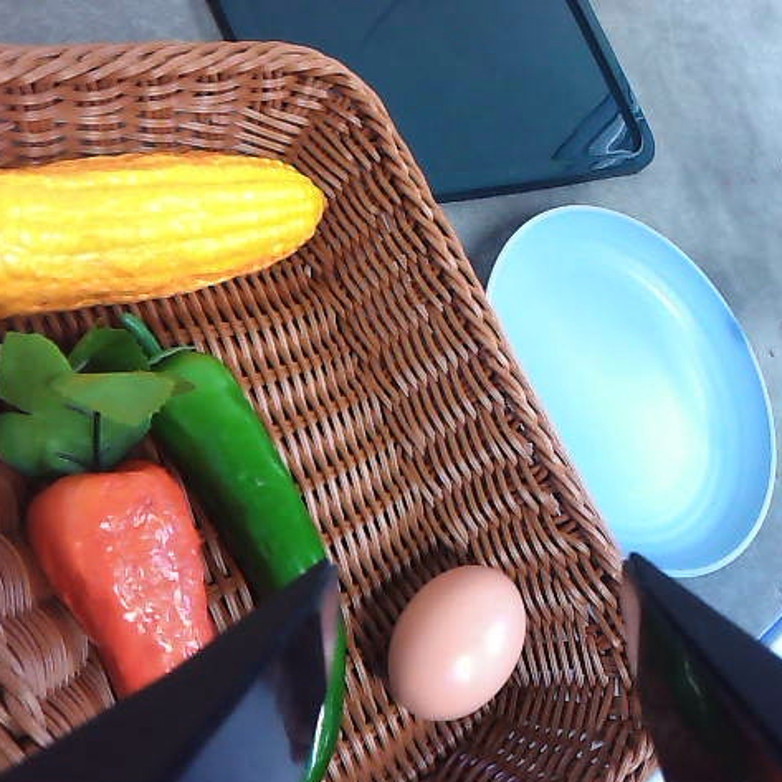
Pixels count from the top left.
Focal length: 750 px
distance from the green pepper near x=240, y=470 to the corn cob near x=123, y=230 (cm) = 8
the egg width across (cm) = 6
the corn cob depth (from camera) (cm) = 23
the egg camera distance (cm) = 26
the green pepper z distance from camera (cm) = 24
